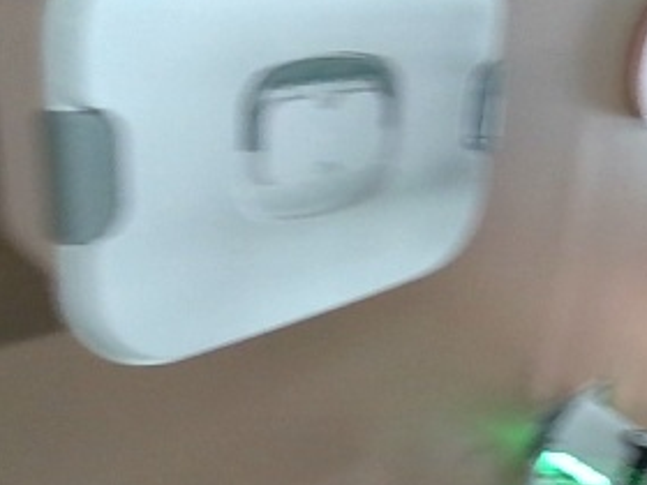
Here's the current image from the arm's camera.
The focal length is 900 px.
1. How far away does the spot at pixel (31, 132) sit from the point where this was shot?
It's roughly 0.456 m from the lens.
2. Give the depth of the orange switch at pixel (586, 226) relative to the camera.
I don't see any orange switch in this image.
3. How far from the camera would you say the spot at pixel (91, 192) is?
It's roughly 0.447 m from the lens.
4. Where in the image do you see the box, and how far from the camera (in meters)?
(206, 10), 0.458 m
